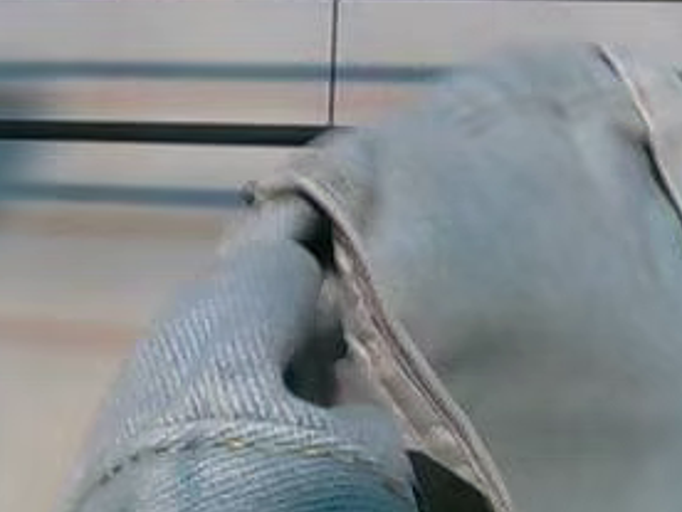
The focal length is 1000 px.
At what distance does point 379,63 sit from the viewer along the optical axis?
796 millimetres

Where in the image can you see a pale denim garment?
[539, 335]

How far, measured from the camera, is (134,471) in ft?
0.257

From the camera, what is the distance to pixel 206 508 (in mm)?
73

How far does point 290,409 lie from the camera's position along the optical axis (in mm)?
80
